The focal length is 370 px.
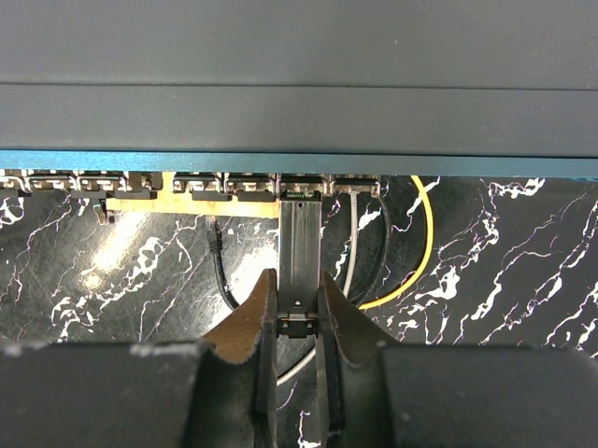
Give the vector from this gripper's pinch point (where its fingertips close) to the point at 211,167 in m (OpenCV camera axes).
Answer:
(-0.021, -0.034, -0.059)

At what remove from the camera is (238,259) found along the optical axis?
0.419 m

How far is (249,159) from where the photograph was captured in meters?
0.090

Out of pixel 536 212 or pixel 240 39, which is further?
pixel 536 212

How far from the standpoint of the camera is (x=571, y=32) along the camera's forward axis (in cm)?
8.6

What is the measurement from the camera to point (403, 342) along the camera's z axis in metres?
0.436

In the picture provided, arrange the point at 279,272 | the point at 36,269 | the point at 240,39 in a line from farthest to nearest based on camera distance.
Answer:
the point at 36,269
the point at 279,272
the point at 240,39

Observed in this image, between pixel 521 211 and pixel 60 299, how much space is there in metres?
0.545

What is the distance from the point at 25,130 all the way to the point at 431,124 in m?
0.100

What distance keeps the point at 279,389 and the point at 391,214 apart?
249mm

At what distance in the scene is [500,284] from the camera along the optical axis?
43.0 cm

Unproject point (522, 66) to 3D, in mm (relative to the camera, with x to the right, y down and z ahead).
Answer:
(53, -39, 87)

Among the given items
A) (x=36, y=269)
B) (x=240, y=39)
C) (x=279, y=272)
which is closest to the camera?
(x=240, y=39)

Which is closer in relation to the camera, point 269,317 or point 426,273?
point 269,317

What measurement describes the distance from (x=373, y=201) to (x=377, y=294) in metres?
0.109

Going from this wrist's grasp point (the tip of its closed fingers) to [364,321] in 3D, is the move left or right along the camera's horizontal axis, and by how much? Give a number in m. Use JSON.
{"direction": "right", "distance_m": 0.017}

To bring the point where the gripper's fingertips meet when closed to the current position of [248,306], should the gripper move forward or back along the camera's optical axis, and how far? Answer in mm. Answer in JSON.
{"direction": "back", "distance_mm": 48}

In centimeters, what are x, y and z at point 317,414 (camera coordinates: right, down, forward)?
(1.8, 23.0, 44.6)

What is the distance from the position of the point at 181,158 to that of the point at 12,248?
0.442m

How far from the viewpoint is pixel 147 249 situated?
0.415 metres

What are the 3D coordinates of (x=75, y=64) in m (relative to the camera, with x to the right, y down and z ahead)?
(-0.055, -0.040, 0.088)

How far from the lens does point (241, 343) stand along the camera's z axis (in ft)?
0.247

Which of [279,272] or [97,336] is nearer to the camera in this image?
[279,272]

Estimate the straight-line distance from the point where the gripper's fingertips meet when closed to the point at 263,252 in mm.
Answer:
273

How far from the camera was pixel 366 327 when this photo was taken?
0.087m

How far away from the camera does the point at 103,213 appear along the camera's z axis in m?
0.407

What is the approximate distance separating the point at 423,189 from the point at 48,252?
43.3 cm
